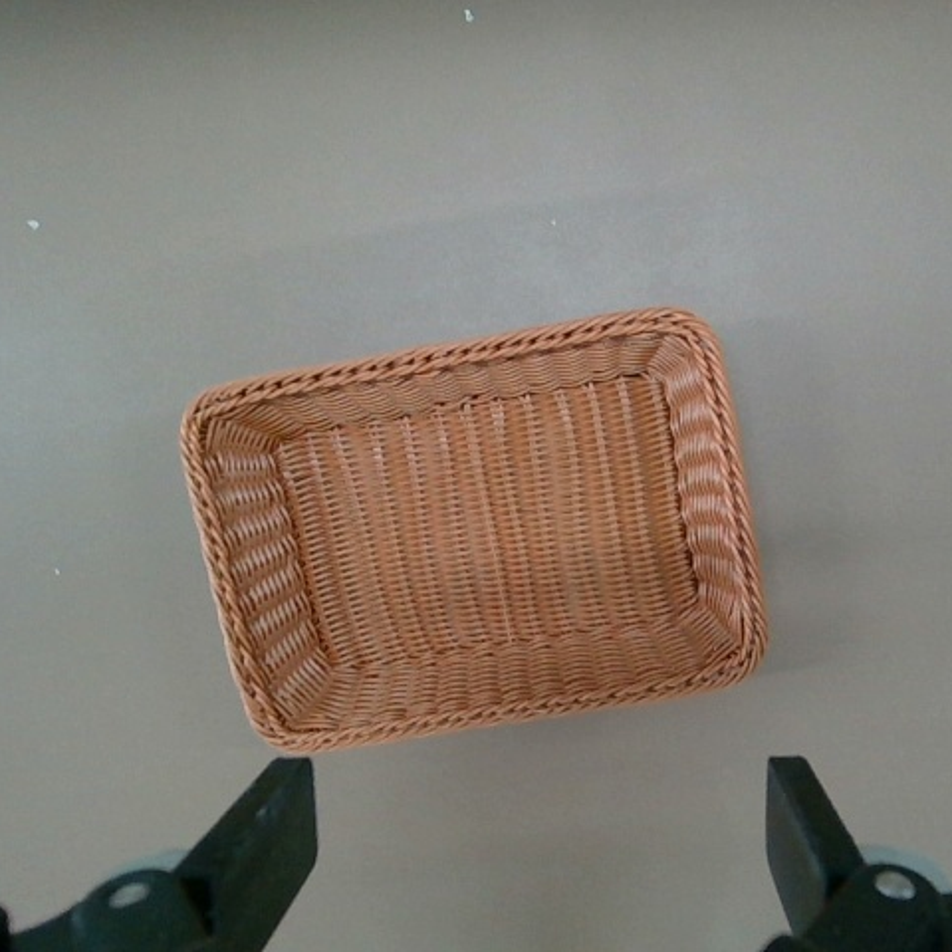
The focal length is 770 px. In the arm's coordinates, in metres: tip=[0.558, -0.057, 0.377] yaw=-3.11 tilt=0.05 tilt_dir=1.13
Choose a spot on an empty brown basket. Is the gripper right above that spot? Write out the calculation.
Empty brown basket: pixel (714, 478)
Going straight down, the gripper lands at: (590, 499)
Gap right in the image ≈ 0.081 m
Gap up in the image ≈ 0.019 m
Image right, in the arm's axes = (cos(yaw), sin(yaw)) = (cos(-3.11), sin(-3.11)) = (-1.000, -0.032)
Image up, in the arm's axes = (-sin(yaw), cos(yaw)) = (0.032, -1.000)
Move = gap right × image right + gap up × image up = 0.081 × (-1.000, -0.032) + 0.019 × (0.032, -1.000) = (-0.080, -0.022) m
New position = tip + move = (0.558, -0.057) + (-0.080, -0.022) = (0.478, -0.079) m
Length of the move = √((-0.080)² + (-0.022)²) = 0.083 m
Lined up (within 0.02 m)? 0.083 ≥ 0.02, so no
